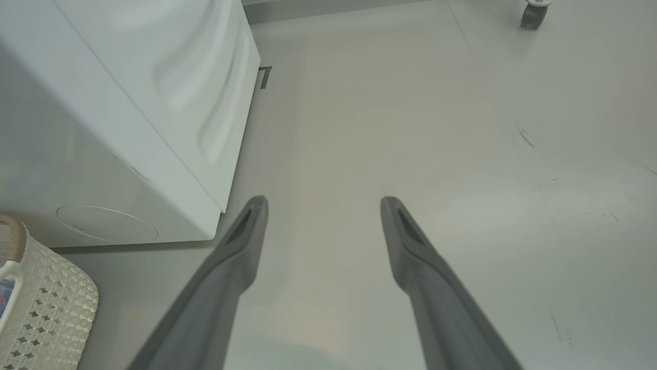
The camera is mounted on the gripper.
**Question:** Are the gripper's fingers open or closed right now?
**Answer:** The gripper is open, with a clear gap between its two fingers.

**Question:** Depth check: which is nearer the camera, the spot at pixel (48,289) or the spot at pixel (9,75)?
**Answer:** The spot at pixel (9,75)

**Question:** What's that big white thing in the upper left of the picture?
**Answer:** It looks like a white washing machine.

**Question:** Given the spot at pixel (433,89) and the washing machine at (113,85), return the one farther from the camera.
**Answer:** The spot at pixel (433,89)

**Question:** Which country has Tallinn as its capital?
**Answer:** Estonia

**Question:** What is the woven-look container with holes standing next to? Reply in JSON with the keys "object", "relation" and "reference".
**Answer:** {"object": "laundry basket", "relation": "next to", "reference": "washing machine"}

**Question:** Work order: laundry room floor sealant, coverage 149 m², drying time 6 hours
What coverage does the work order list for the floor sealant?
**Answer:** 149 m²

